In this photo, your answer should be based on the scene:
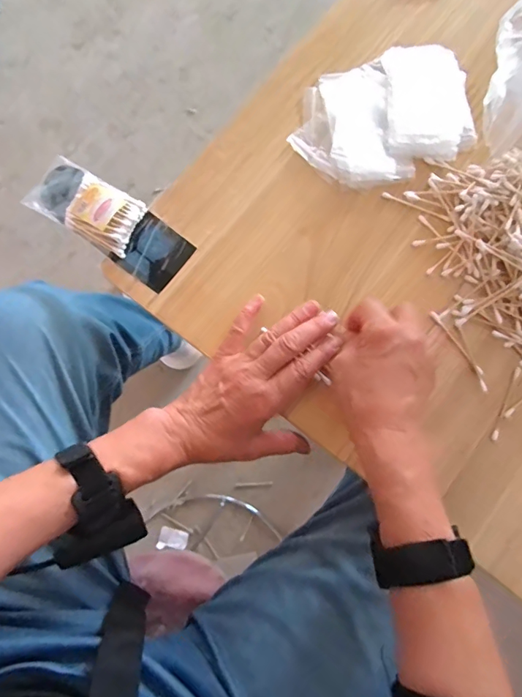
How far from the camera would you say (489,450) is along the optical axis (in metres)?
0.41

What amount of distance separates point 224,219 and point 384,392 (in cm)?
24.1

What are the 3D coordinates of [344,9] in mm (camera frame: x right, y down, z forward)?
(92, -370, 500)

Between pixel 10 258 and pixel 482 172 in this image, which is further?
pixel 10 258

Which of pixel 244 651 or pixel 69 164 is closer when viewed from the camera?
pixel 244 651

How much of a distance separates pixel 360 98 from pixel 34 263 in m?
0.81

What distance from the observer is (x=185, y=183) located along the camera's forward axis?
470 millimetres

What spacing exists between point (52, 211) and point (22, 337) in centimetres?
13.8

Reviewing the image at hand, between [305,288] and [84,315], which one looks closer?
[305,288]

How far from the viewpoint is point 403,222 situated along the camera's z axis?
45.5 centimetres

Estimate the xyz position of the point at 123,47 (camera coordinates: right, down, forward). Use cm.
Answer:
(-33.3, -72.8, 110.5)

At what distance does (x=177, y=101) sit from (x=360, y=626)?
109.8 cm

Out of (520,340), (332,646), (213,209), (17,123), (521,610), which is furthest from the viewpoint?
(17,123)

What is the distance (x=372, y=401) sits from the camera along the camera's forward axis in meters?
0.33

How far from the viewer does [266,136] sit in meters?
0.47

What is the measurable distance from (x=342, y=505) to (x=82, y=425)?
270 millimetres

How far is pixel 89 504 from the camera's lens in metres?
0.33

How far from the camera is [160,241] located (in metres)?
0.46

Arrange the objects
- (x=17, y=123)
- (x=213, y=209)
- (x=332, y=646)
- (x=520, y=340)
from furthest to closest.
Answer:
(x=17, y=123)
(x=213, y=209)
(x=520, y=340)
(x=332, y=646)

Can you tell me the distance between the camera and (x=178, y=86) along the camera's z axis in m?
1.08

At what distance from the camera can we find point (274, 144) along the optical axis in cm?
47.3

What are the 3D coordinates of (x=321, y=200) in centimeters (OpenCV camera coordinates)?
(6.1, -14.8, 46.0)

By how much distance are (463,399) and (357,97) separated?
323mm
